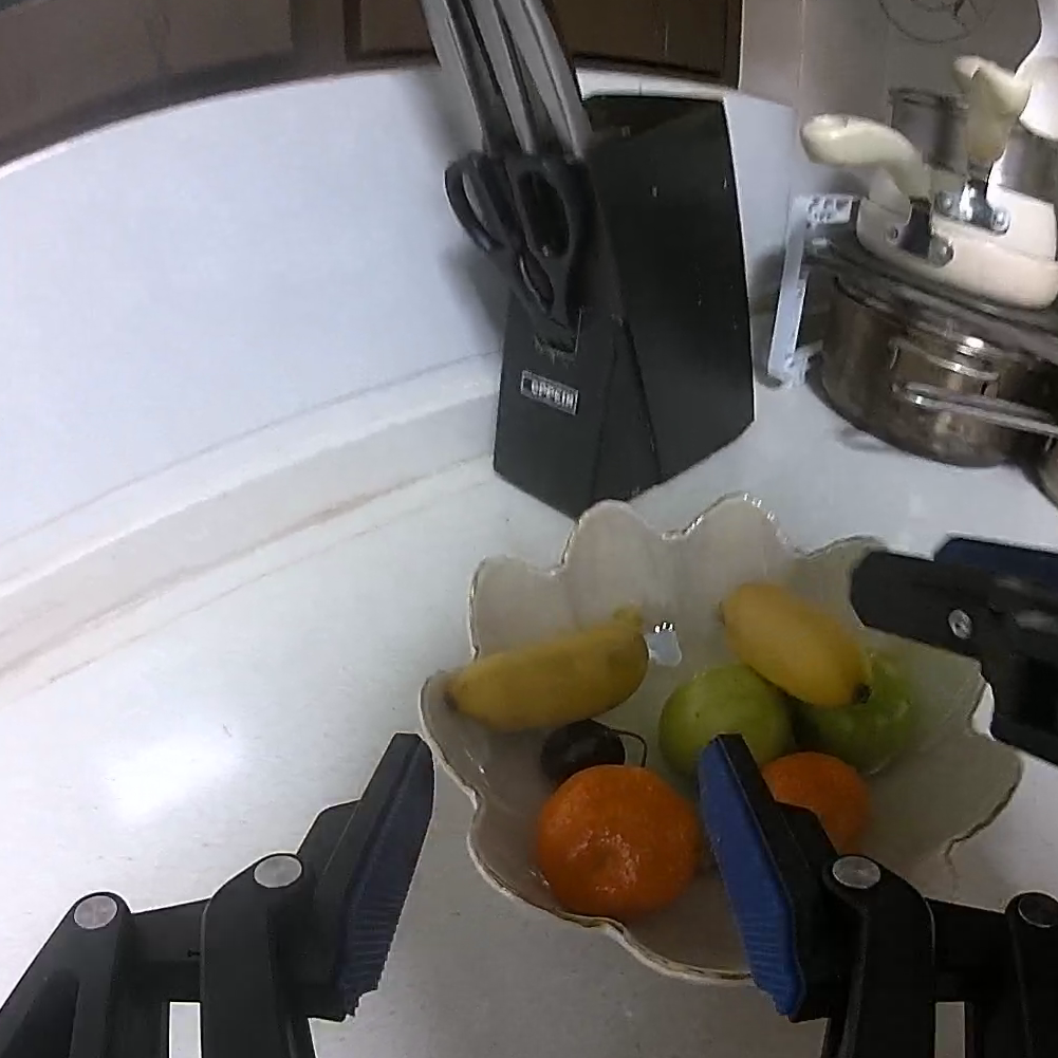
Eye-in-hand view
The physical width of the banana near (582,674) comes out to 0.03 metres.
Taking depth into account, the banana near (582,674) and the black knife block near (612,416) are 0.16 metres apart.
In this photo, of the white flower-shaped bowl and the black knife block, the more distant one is the black knife block.
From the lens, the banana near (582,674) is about 0.22 metres away.
